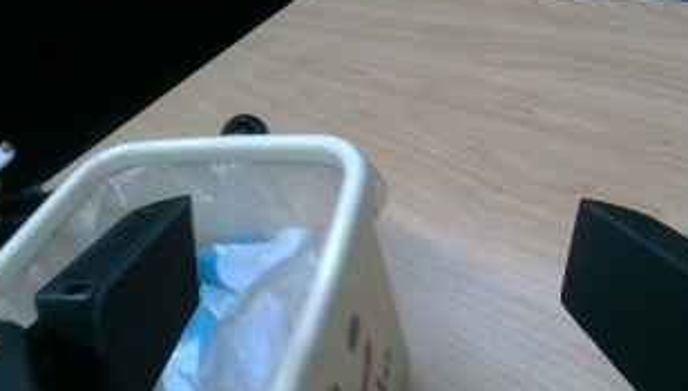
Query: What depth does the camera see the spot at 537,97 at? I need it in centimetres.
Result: 41 centimetres
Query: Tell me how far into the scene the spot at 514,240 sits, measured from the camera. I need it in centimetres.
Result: 32 centimetres
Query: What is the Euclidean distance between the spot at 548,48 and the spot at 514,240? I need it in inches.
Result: 9 inches
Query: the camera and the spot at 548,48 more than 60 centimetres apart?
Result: no
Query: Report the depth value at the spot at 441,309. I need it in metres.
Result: 0.30 metres
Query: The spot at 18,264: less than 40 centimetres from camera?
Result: yes
